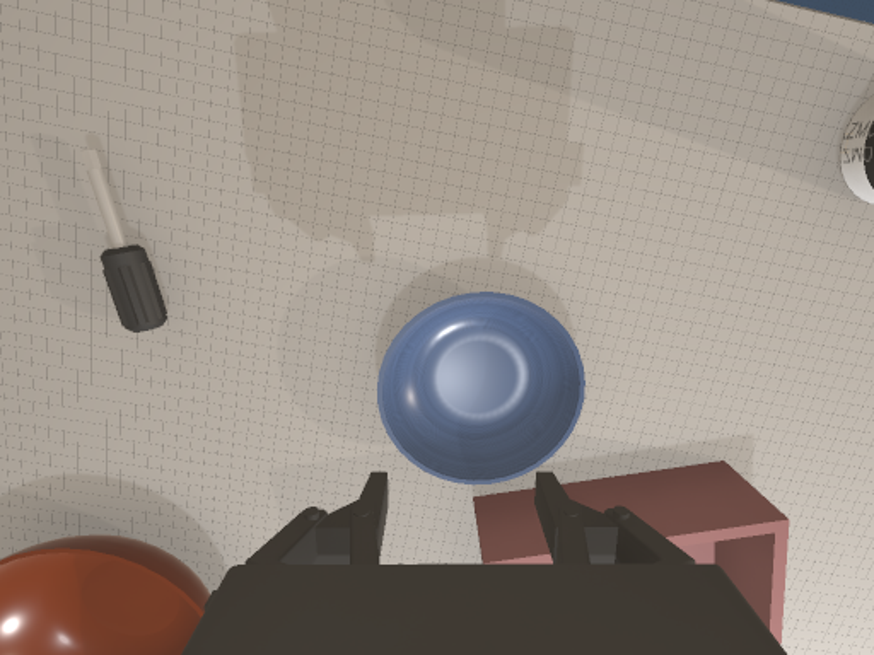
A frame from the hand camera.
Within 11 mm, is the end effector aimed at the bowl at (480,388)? no
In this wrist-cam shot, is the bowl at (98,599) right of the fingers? no
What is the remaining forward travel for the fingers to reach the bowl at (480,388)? 131 mm
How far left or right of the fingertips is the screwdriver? 174 mm to the left
